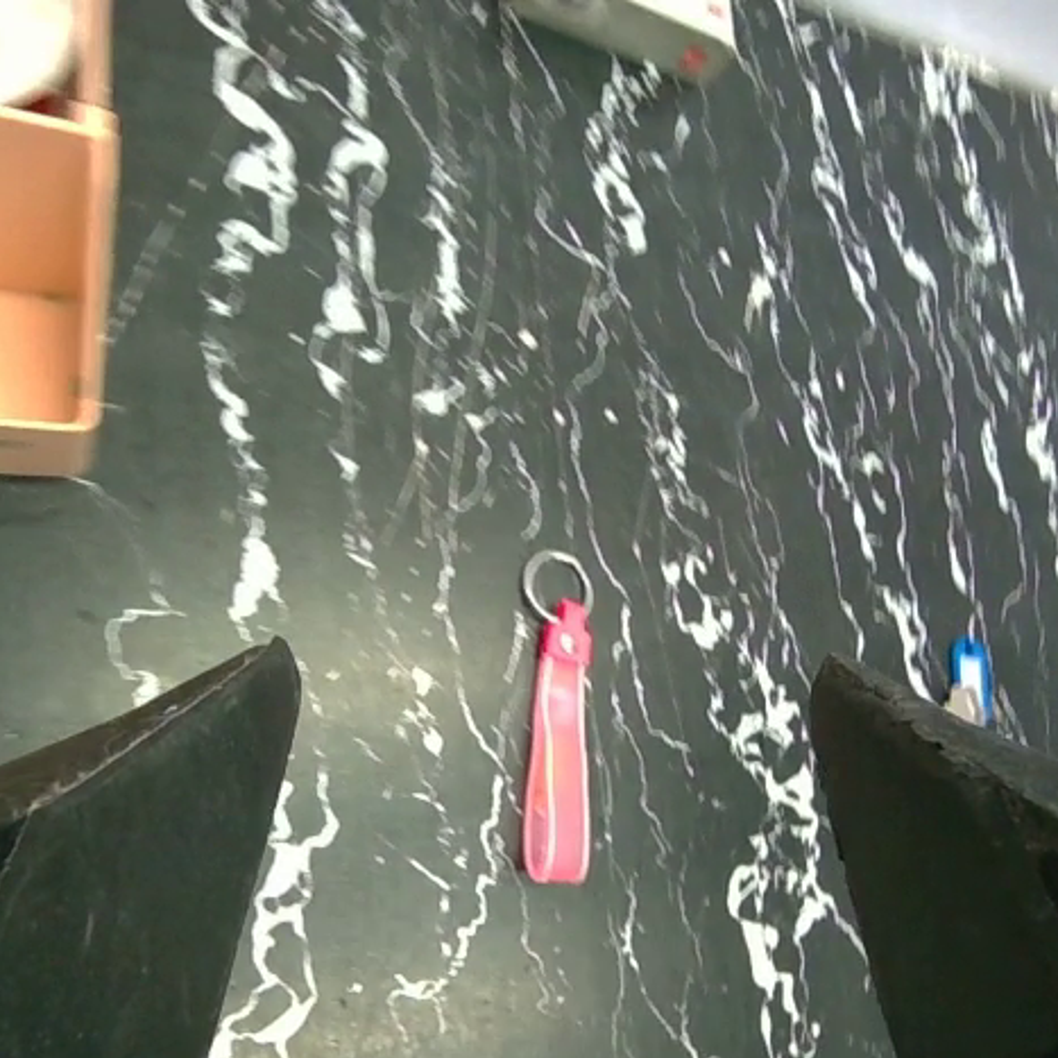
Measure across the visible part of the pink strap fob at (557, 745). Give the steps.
Real size ≈ 12.5 cm
Opposite edges: (557, 553), (557, 882)
Size in pixels = 882 - 553 = 329 px
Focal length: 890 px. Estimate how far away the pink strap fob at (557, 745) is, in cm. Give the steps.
Depth = focal length · real size / size in pixels = 890 · 12.5 / 329 = 33.8 cm
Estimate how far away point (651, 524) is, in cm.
38.9
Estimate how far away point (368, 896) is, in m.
0.293
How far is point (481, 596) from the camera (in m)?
0.340
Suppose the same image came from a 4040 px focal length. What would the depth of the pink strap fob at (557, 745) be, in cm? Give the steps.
Depth = focal length · real size / size in pixels = 4040 · 12.5 / 329 = 153.5 cm
